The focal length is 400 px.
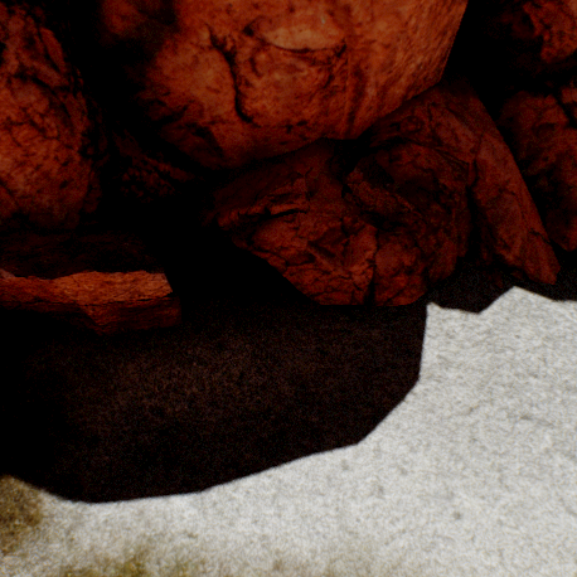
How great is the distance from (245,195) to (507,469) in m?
9.85

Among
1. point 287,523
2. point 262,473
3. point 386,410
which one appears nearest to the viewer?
point 287,523

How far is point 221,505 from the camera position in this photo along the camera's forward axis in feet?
24.5

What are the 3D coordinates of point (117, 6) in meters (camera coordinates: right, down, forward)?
(-5.18, -8.47, 12.11)

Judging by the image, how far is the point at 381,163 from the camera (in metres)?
13.8

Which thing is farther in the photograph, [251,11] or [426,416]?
[251,11]

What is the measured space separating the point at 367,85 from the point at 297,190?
4756mm

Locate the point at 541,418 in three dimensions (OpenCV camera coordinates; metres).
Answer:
(6.15, 3.21, 10.19)

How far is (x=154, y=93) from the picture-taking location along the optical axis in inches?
529

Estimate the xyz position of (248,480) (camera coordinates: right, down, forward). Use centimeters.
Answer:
(-81, 384, 789)

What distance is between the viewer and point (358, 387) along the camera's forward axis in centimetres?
987

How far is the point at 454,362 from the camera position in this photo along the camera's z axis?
35.4ft

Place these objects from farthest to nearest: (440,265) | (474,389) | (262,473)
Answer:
1. (440,265)
2. (474,389)
3. (262,473)

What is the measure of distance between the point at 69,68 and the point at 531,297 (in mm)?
15443

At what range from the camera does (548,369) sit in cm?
1143

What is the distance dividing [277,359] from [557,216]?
1391 centimetres

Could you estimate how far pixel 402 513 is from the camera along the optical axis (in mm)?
7682

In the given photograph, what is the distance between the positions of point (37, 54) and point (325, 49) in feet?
26.8

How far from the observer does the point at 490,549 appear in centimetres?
746

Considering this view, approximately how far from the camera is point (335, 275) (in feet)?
37.1

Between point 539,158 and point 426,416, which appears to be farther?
point 539,158

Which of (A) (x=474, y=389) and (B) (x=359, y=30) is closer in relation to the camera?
(A) (x=474, y=389)

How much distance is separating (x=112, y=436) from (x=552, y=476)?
31.1ft
